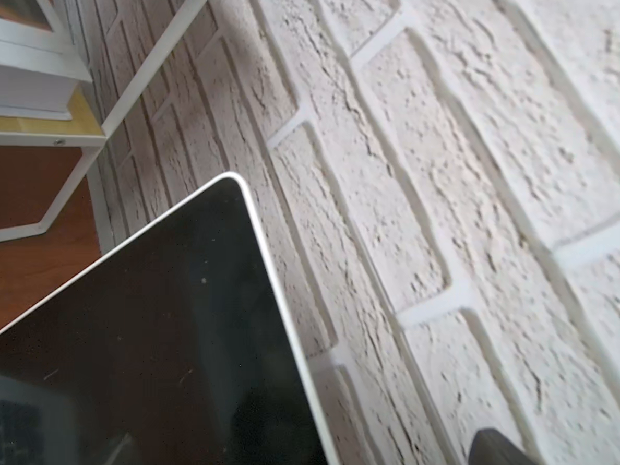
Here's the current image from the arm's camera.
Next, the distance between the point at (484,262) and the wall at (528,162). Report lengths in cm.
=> 5.5 cm or so.
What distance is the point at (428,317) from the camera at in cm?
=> Roughly 21.8 cm from the viewpoint.
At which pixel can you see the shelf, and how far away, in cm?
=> (85,118), 29.1 cm
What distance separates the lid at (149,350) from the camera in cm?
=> The lid at (149,350) sits about 13.3 cm away.
